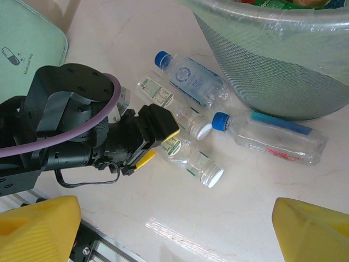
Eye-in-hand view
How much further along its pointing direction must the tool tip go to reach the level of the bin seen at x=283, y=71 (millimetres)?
103 millimeters
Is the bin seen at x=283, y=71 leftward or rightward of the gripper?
Right
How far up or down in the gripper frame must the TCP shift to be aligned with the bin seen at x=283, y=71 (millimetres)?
39 millimeters up
